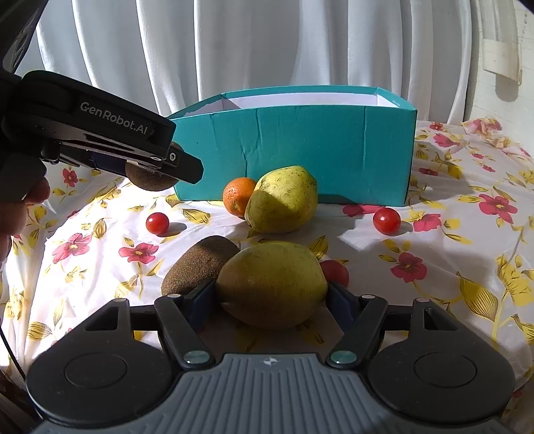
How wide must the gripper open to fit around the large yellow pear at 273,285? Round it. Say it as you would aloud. Five centimetres.
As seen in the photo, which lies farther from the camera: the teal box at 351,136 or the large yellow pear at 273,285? The teal box.
